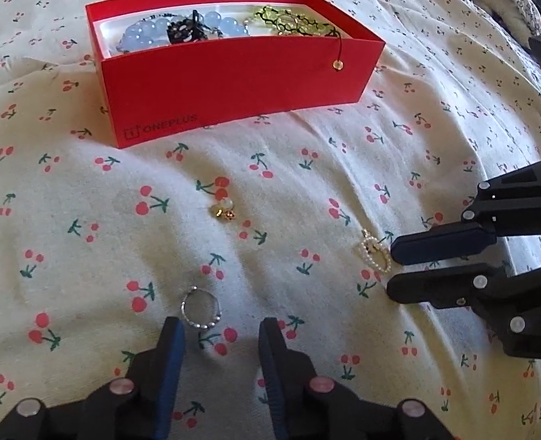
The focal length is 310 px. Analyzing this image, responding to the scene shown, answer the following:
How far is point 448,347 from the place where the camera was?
0.135 m

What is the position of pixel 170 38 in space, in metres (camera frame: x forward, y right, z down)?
(0.146, -0.051, -0.103)

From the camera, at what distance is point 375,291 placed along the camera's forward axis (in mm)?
145

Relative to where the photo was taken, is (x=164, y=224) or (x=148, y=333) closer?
(x=148, y=333)

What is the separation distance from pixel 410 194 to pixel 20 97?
0.267 metres

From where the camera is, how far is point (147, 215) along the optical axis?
13.2 centimetres

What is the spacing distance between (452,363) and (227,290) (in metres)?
0.124

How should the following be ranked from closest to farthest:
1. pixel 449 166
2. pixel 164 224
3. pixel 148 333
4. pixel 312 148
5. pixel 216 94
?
pixel 148 333
pixel 164 224
pixel 216 94
pixel 312 148
pixel 449 166

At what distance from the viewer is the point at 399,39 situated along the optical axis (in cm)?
32.3

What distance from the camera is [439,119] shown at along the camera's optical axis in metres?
0.218

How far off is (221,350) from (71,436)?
0.068 m

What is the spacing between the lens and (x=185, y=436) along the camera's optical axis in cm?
9.0

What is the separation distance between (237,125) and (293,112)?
42 millimetres

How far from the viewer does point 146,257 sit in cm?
12.3

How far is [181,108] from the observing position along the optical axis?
15.2cm

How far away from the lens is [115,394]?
2.51 inches

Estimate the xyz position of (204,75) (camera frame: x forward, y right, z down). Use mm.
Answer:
(142, -30, -73)

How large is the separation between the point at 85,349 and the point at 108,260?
39 millimetres

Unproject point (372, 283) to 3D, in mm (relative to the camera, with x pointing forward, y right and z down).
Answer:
(147, 52, 30)

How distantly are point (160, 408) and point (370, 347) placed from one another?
9.9cm

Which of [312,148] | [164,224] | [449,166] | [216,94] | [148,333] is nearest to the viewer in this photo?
[148,333]

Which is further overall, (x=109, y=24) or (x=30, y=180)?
(x=109, y=24)

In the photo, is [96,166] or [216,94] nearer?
[96,166]
